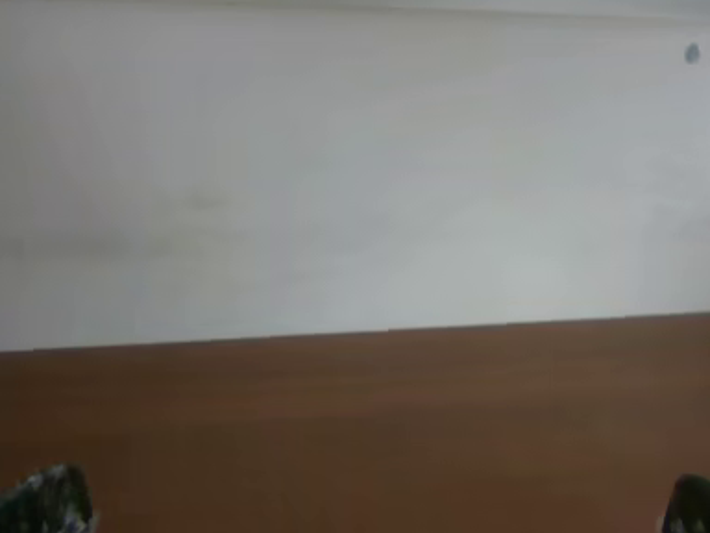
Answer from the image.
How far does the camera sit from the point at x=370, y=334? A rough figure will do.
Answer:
0.73 metres
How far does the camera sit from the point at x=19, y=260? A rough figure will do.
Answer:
0.63 metres
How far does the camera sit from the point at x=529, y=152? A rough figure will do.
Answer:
0.66 metres
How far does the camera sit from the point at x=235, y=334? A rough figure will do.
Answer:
0.71 metres
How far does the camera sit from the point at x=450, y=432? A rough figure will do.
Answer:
0.57 metres
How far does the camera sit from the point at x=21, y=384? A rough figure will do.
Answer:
0.63 metres
